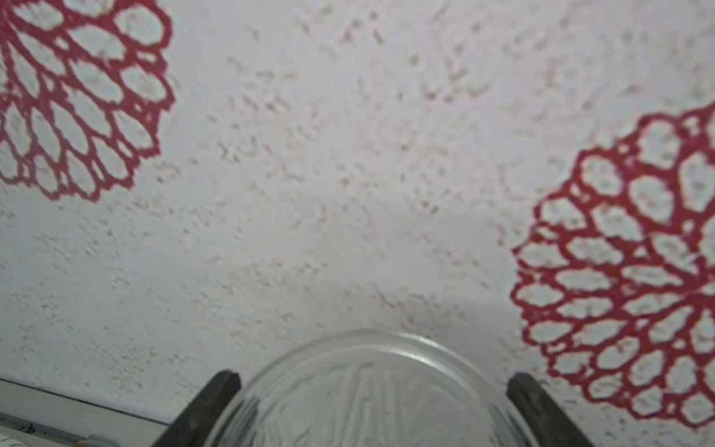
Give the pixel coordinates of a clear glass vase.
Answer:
(370,436)

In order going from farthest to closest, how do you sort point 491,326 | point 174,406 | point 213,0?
point 174,406
point 491,326
point 213,0

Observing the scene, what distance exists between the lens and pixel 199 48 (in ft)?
0.574

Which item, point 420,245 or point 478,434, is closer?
point 478,434

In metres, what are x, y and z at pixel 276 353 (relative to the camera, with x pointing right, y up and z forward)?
(-0.054, -0.081, 0.267)

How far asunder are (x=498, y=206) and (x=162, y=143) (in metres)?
0.179

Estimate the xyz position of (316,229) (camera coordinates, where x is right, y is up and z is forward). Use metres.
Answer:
(-0.022, -0.002, 0.210)

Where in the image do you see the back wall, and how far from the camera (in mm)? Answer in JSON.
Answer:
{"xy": [365, 85], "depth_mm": 163}

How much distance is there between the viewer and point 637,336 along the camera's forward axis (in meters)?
0.190

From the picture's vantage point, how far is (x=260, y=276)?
237mm

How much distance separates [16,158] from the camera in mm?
242

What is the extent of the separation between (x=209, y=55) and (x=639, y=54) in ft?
0.598

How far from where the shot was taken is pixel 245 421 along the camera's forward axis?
83 millimetres

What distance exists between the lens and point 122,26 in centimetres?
18.0

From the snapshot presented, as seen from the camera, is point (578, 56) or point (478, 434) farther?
point (578, 56)

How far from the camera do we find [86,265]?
27.4 centimetres

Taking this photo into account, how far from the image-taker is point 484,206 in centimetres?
17.7

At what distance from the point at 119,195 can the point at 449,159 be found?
198mm

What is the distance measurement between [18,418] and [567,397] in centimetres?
40.7
